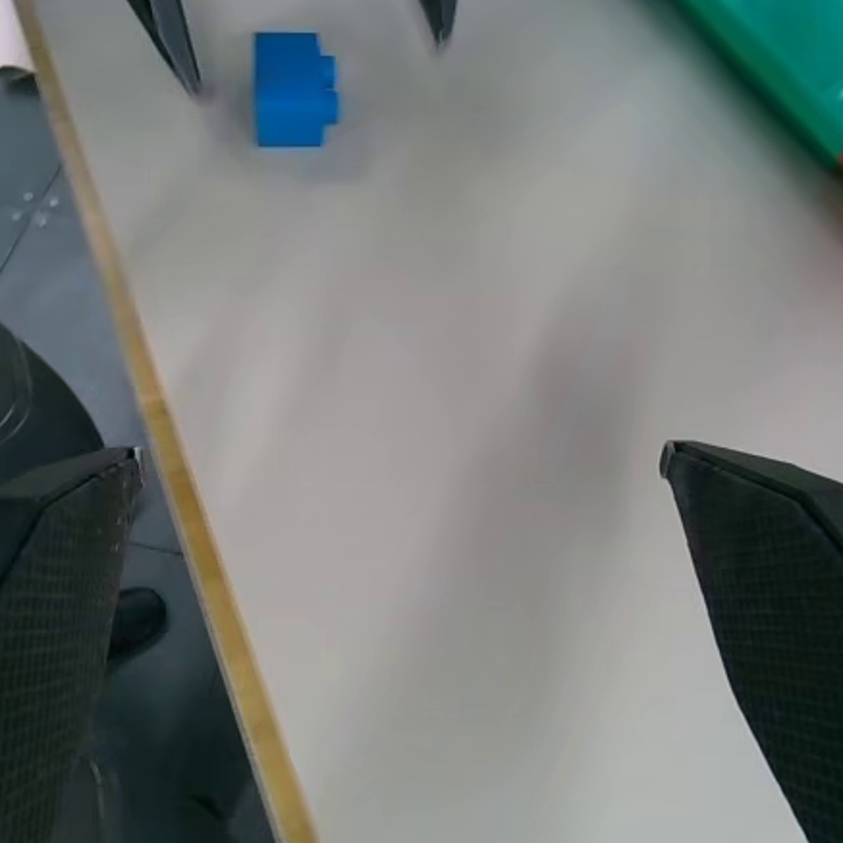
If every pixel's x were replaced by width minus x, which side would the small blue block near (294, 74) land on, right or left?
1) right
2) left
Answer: 1
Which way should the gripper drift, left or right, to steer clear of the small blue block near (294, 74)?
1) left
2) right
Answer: 2
